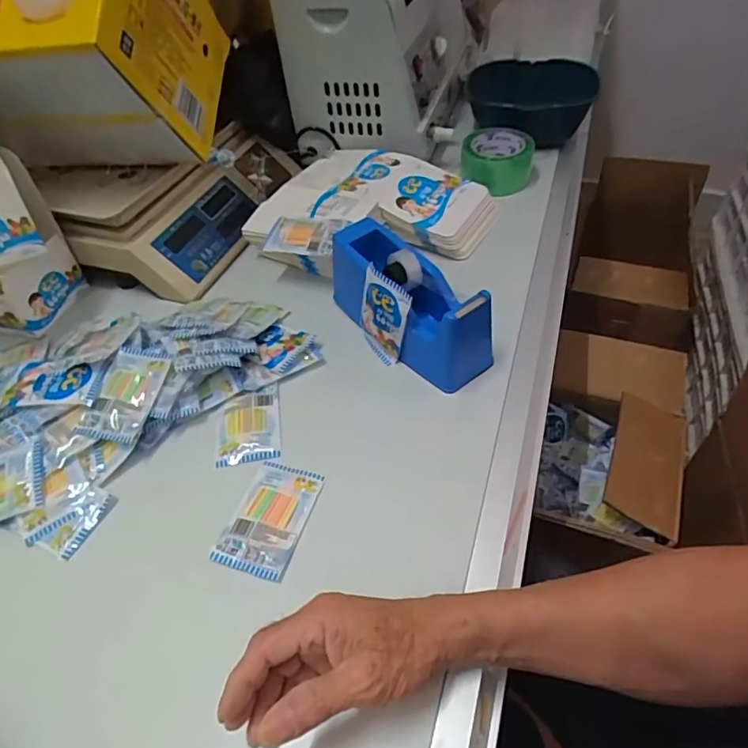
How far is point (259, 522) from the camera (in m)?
0.45
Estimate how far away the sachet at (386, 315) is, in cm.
55.1
